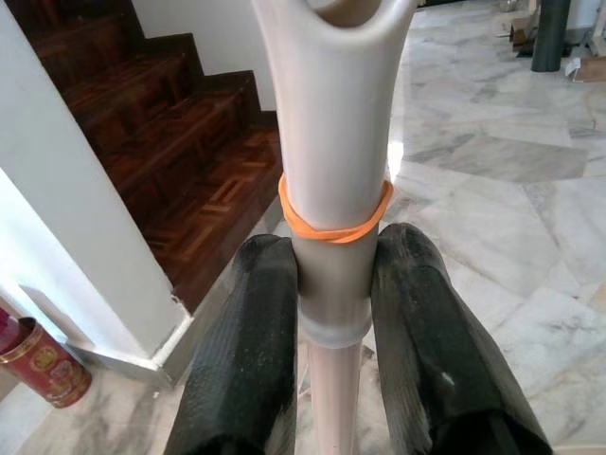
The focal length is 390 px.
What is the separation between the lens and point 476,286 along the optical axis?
103.6 cm

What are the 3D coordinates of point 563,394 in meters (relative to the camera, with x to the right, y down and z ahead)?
(0.541, 0.350, 0.798)

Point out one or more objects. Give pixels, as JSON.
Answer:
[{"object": "orange rubber band", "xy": [333, 234]}]

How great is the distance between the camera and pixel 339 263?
0.278 ft

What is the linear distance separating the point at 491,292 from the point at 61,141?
3.451ft

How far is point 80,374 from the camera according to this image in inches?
38.72

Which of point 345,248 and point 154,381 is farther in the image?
point 154,381

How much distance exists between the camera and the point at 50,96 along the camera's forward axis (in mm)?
687

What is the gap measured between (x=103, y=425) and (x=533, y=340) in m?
1.042

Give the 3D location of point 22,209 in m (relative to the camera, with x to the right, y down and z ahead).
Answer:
(-0.512, -0.032, 0.688)

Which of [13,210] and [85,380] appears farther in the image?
[85,380]

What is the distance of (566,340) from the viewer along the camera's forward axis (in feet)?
2.885

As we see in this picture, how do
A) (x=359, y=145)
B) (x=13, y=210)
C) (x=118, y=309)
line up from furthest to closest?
(x=118, y=309) → (x=13, y=210) → (x=359, y=145)

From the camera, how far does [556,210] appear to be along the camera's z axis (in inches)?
47.72

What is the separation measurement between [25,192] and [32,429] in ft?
2.141

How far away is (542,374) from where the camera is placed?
0.834 metres

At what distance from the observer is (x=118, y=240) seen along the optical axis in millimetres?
827

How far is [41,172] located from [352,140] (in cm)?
78.4
